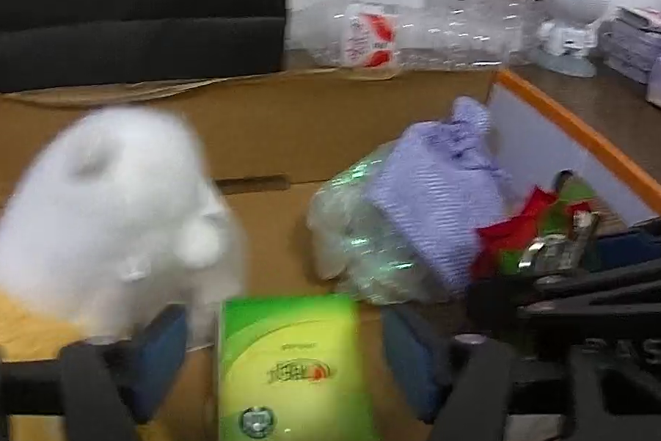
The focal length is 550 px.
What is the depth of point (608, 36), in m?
0.596
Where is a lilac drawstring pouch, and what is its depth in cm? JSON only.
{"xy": [439, 187], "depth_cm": 22.6}
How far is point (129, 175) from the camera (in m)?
0.137
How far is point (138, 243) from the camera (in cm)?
14.1
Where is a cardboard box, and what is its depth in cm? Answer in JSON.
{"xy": [276, 134], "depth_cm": 30.7}
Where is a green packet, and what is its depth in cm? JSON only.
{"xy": [292, 395], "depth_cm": 16.6}
